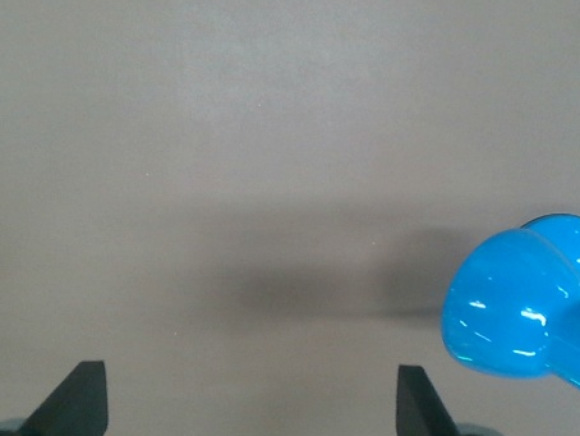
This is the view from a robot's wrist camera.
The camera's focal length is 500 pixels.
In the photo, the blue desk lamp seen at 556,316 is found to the right of the gripper.
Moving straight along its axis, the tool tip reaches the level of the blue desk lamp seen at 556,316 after 15.2 centimetres.
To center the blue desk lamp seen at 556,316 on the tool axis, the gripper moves 18.7 centimetres to the right and 3.8 centimetres down.
